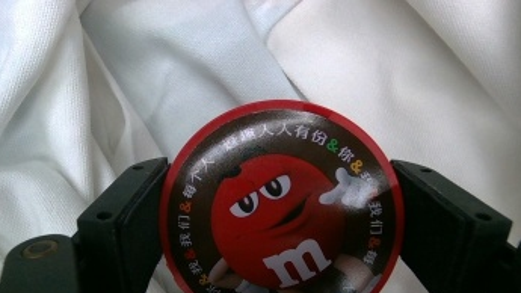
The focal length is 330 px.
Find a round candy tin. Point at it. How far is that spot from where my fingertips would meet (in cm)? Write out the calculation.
Where the fingertips would meet: pixel (286, 187), depth: about 11.2 cm
Round candy tin: pixel (281, 207), depth: about 8.6 cm
Ahead = object depth - fingertip depth = 8.6 - 11.2 = -2.6 cm
Right of the fingertips: about -0.3 cm
Down from the fingertips: about 0.5 cm
Straight-line distance = sqrt(ahead^2 + right^2 + down^2) = sqrt((-2.6)^2 + (-0.3)^2 + 0.5^2) = 2.7 cm
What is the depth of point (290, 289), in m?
0.087
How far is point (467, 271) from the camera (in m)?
0.073
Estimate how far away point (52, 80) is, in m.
0.119
